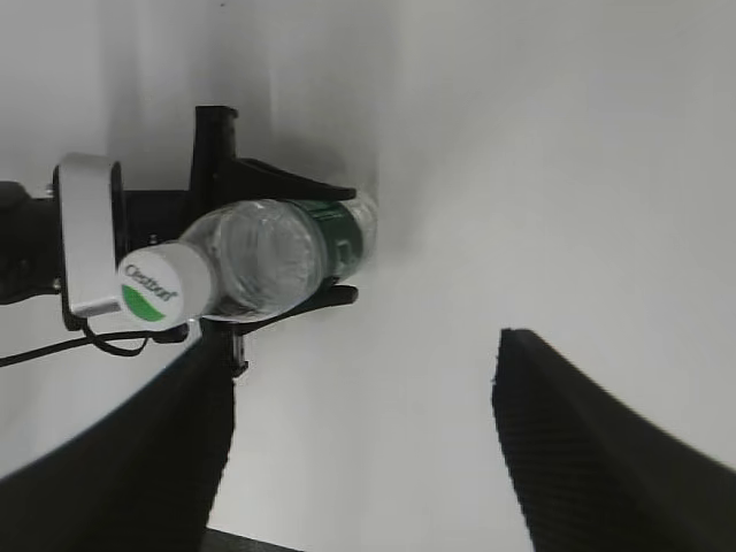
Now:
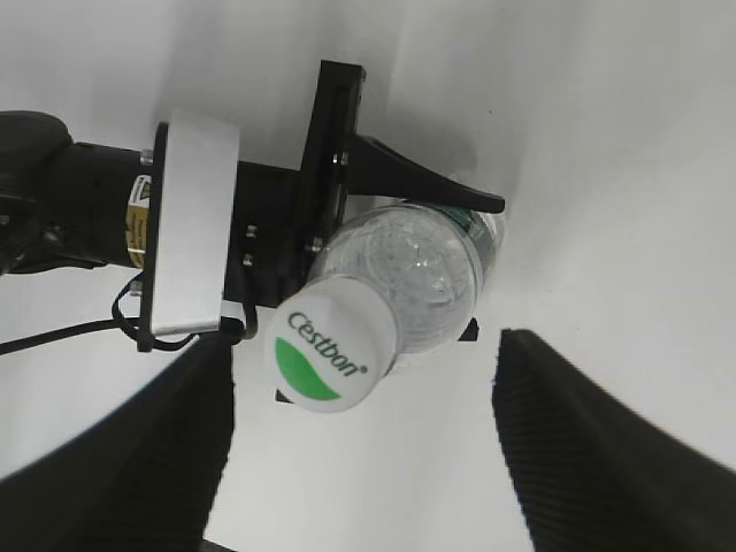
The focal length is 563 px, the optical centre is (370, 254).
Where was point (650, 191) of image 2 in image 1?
[473, 164]
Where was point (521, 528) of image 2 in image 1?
[434, 461]
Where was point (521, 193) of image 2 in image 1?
[382, 184]
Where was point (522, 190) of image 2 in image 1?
[383, 182]
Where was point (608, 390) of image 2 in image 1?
[479, 331]
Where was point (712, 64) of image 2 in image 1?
[495, 59]
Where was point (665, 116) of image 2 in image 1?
[471, 105]
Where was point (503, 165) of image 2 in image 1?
[365, 164]
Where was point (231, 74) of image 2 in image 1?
[154, 130]
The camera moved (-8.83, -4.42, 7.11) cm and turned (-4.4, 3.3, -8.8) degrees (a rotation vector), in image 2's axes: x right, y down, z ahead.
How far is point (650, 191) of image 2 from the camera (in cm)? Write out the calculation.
Same point in image 1: (473, 164)
Lens distortion: small
Without the rotation = (473, 164) rotated by (4.4, -3.3, 8.8) degrees = (457, 135)
Shift in x = 457 - 650 = -193 px
Pixels from centre = 457 - 370 = 87 px
Depth = (focal length · move right - pixels from centre · move ahead) / shift = (563 · (-8.83) - 87 · 7.11) / (-193) = (-4971.29 - 618.57) / (-193) = -5589.86 / (-193) = 29.0 cm
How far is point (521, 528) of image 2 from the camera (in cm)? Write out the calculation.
Same point in image 1: (434, 461)
Lens distortion: small
Without the rotation = (434, 461) rotated by (4.4, -3.3, 8.8) degrees = (372, 417)
Shift in x = 372 - 521 = -149 px
Pixels from centre = 372 - 370 = 2 px
Depth = (focal length · move right - pixels from centre · move ahead) / shift = (563 · (-8.83) - 2 · 7.11) / (-149) = (-4971.29 - 14.22) / (-149) = -4985.51 / (-149) = 33.5 cm
